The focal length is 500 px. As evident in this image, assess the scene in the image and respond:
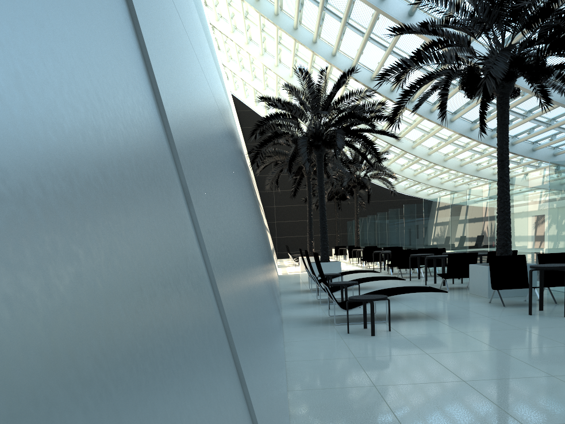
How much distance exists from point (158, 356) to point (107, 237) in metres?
0.25

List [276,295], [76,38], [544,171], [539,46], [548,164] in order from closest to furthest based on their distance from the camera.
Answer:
[76,38]
[276,295]
[539,46]
[544,171]
[548,164]

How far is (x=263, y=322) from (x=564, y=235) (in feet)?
28.1

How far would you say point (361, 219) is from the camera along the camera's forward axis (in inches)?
1294

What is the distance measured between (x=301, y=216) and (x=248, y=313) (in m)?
38.3

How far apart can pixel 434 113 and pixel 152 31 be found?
21.8 meters

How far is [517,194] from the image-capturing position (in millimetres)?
12569

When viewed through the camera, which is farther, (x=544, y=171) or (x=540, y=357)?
(x=544, y=171)

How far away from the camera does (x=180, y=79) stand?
2887 millimetres

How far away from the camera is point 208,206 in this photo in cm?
245

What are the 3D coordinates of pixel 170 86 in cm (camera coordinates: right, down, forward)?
(-49, -54, 234)

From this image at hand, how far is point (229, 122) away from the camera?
10629 mm

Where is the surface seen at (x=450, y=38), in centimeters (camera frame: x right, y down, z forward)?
(331, -335, 1067)

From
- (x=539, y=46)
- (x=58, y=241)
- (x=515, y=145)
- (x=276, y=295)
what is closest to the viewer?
(x=58, y=241)

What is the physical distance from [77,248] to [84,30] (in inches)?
26.0

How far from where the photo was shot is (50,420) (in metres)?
0.50

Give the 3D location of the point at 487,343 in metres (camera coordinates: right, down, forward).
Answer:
(2.48, 1.57, 5.88)

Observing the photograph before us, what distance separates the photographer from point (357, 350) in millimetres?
5891

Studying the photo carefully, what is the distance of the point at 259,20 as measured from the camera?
24.6m

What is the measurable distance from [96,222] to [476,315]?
319 inches

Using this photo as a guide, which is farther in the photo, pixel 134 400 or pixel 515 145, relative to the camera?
pixel 515 145

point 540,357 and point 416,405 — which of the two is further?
point 540,357

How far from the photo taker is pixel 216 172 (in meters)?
3.51
